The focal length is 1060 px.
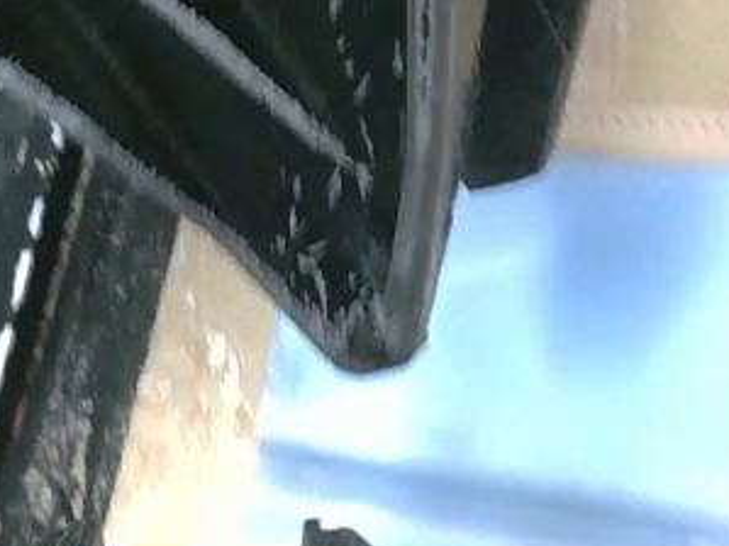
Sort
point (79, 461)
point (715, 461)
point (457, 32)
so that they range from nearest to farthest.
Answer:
point (457, 32) → point (715, 461) → point (79, 461)

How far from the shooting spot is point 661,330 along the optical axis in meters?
0.20

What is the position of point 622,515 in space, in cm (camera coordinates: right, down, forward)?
(4.5, 4.4, 19.5)

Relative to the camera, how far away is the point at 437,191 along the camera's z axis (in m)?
0.12

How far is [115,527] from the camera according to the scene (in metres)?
0.23

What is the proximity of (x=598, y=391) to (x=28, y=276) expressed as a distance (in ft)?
0.43

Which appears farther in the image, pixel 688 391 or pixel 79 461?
pixel 79 461

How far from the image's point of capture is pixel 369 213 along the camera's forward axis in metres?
0.12

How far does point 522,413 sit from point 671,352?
1.12 inches

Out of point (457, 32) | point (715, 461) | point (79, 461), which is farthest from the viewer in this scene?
point (79, 461)

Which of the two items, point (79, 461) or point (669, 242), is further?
point (79, 461)

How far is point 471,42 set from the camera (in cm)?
11.0

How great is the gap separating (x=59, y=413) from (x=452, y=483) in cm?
9.5

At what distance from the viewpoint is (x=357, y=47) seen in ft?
0.37

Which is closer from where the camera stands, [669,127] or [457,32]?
[457,32]

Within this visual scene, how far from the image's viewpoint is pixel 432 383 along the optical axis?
209mm

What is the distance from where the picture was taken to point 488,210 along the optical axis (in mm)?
211

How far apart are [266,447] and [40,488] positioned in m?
0.06

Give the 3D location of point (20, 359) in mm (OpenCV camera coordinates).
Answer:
(-82, 21, 242)

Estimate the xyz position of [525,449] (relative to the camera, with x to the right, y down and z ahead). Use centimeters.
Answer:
(2.9, 3.3, 20.2)

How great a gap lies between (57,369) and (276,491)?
63 mm

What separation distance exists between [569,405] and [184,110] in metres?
0.11

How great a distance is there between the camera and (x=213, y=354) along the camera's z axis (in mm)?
228
